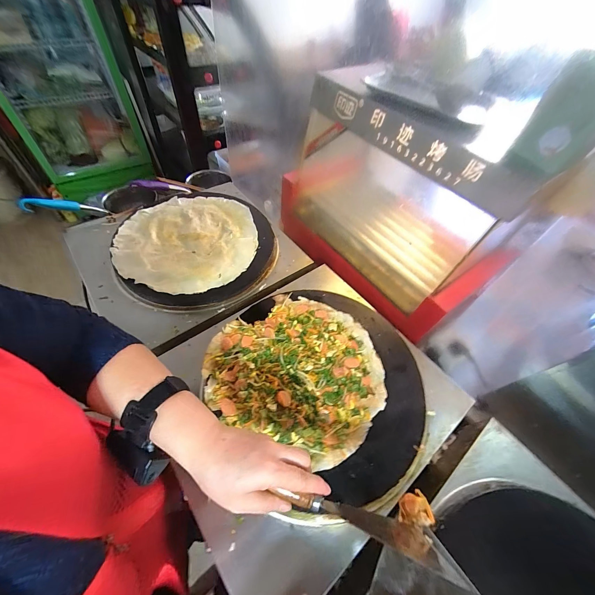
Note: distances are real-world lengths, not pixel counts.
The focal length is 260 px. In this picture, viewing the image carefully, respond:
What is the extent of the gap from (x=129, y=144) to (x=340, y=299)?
1788 millimetres

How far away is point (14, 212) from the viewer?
1.603 metres

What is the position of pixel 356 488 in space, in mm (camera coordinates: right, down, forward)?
(87, 282, 391)

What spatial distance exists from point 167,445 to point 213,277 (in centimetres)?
38.9

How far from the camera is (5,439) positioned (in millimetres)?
182

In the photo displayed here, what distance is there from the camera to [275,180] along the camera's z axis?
0.881 meters

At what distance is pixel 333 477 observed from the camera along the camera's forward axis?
0.394m

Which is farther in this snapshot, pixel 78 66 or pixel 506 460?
pixel 78 66

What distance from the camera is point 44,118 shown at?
57.03 inches

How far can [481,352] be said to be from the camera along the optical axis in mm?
702

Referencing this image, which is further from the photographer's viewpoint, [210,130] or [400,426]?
[210,130]

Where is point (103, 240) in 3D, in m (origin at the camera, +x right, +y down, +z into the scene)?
(-0.496, -0.146, 0.677)

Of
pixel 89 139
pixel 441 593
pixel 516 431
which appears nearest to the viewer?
pixel 441 593

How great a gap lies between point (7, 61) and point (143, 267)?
4.569 feet

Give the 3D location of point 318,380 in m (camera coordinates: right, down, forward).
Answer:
(0.037, 0.148, 0.475)

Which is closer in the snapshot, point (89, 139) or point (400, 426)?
point (400, 426)

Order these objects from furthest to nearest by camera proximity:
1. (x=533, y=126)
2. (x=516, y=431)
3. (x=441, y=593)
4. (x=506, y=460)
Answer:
(x=516, y=431) → (x=506, y=460) → (x=533, y=126) → (x=441, y=593)

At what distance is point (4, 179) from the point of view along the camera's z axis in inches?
60.48

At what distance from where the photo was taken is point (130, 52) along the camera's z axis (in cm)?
127.1

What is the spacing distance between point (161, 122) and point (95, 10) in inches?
18.43

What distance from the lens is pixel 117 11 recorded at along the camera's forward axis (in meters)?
1.126

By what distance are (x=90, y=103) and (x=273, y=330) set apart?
1755mm

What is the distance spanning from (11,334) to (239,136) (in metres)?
1.510
